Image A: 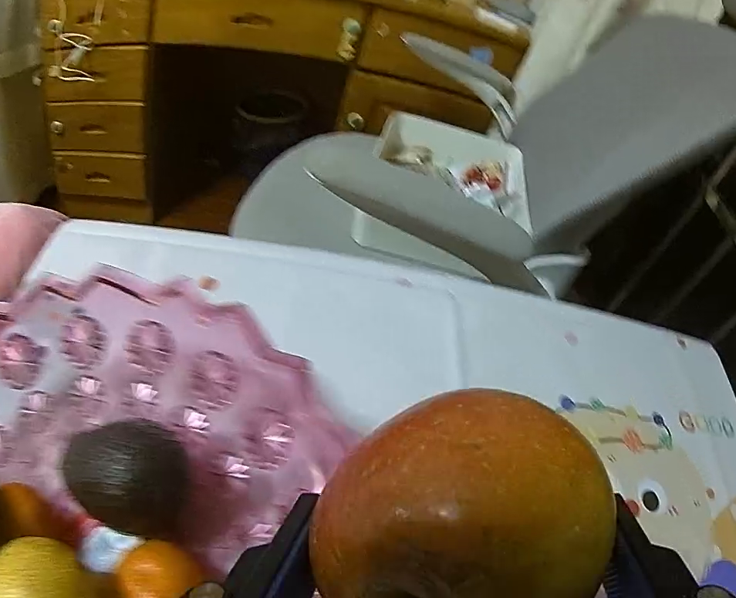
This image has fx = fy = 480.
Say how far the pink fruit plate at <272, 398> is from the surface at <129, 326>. 94 mm
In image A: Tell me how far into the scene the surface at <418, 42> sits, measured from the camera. 803 mm
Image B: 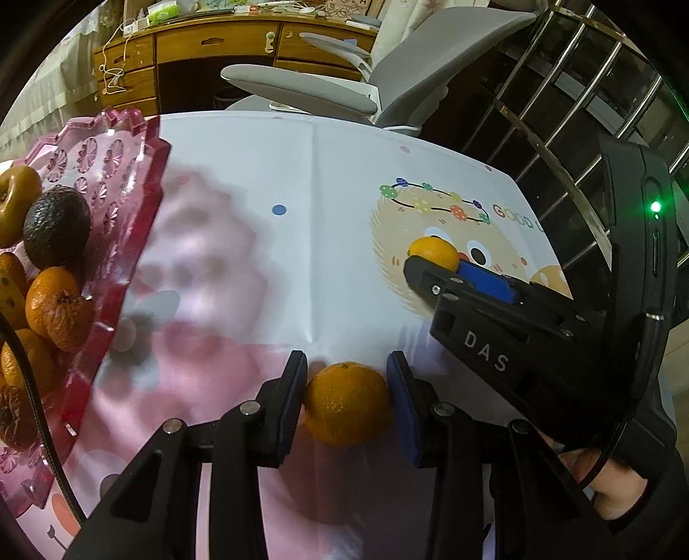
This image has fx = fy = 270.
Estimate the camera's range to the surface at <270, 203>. 180 mm
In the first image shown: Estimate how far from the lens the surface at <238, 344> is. 228 mm
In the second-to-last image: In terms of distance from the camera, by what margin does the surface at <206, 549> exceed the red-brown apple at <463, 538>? 134 mm
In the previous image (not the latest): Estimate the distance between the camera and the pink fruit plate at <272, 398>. 218 mm
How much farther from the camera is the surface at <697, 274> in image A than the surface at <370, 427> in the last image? 534 mm
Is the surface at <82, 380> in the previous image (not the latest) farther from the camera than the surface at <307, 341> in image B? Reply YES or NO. YES
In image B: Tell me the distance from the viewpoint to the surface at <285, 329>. 143 mm
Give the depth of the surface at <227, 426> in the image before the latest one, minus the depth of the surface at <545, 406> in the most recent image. 168 mm
